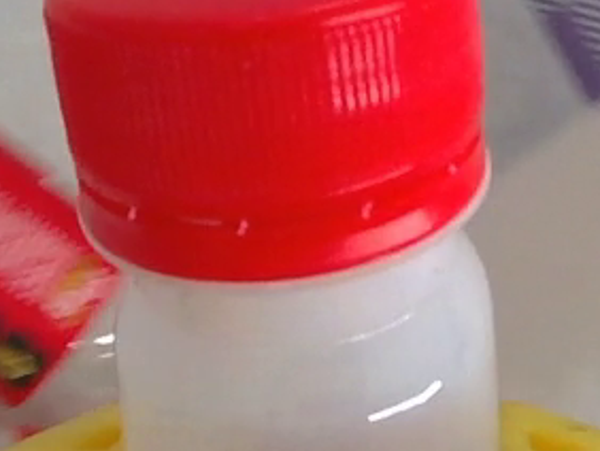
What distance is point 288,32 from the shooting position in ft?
0.141

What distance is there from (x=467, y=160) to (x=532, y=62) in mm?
571

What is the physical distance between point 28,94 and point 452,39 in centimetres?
33.2

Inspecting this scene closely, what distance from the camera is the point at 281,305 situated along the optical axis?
51mm

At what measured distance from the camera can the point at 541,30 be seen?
61.1 cm

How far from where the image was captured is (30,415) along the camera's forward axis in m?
0.276

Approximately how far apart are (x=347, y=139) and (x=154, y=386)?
22mm

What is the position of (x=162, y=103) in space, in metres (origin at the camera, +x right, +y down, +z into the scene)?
(-0.007, -0.007, 0.045)

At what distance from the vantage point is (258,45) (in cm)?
4.3

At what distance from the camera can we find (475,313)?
0.193 ft

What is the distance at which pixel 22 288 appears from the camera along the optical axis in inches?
9.98

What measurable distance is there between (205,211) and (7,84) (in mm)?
328

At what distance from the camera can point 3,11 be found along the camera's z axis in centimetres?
35.9

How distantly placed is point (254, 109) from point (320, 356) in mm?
16

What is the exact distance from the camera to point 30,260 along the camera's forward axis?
255 millimetres

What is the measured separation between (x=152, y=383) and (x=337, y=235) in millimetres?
17

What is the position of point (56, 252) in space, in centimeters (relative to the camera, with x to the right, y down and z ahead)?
(-7.4, 0.8, 25.9)

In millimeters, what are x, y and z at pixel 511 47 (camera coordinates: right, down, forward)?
(150, -126, 580)
